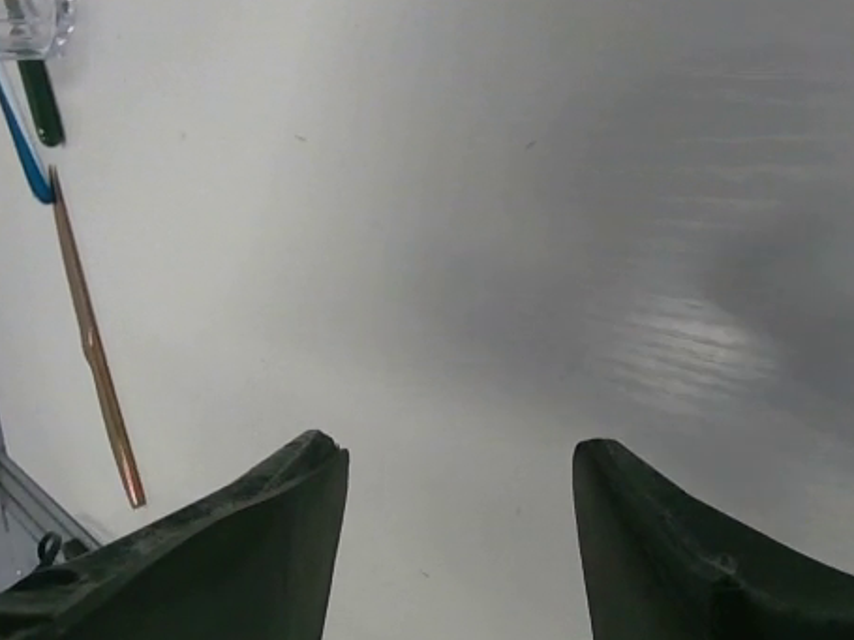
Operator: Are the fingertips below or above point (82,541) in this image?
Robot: The fingertips appear above point (82,541) in the image.
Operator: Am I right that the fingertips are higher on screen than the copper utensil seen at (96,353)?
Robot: No.
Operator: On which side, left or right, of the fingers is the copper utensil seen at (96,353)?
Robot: Left, that's it.
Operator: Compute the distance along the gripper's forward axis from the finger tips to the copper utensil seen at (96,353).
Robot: Something like 21.2 centimetres.
